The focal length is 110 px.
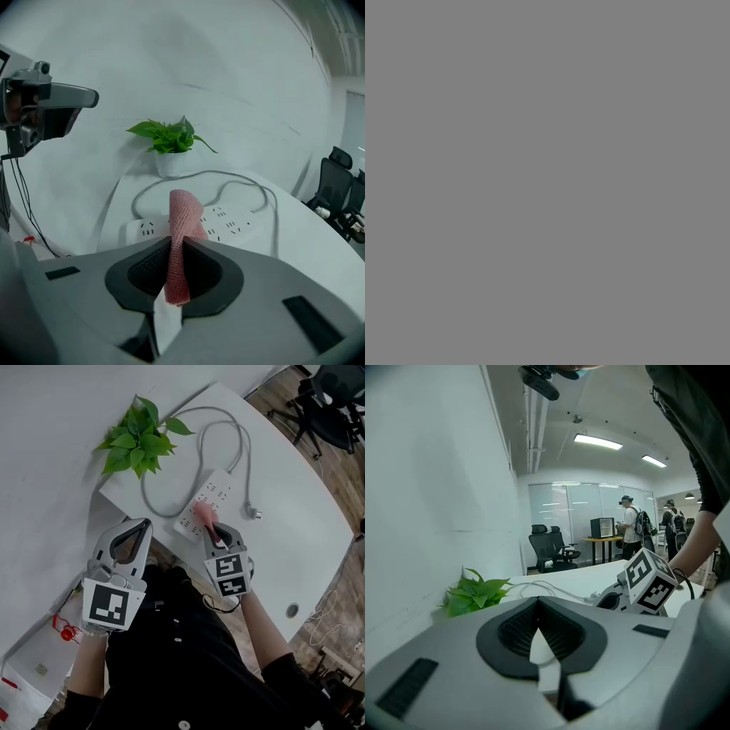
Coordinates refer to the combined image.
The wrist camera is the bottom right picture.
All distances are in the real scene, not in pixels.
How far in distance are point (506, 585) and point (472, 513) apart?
1.369ft

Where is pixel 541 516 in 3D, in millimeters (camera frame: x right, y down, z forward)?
(-155, -838, 2824)

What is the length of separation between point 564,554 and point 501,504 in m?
1.744

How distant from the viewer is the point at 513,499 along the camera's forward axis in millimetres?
1603

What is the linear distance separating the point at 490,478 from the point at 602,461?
3966 mm

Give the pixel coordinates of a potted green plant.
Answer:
[473,593]

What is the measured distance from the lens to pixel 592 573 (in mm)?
652

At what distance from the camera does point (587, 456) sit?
2.735 metres

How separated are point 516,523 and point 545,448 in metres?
1.634

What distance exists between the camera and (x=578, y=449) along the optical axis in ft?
8.246

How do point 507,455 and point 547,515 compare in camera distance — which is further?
point 547,515

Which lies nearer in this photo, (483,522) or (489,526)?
(483,522)

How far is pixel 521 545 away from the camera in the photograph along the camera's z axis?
7.037 ft

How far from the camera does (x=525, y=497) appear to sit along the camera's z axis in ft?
8.675

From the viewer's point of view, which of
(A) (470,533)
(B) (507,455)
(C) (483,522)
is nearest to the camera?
(A) (470,533)

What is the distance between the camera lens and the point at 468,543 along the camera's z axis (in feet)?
1.016

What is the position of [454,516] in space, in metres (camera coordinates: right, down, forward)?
(-0.272, -0.094, 0.246)

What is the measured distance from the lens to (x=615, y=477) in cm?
302.0
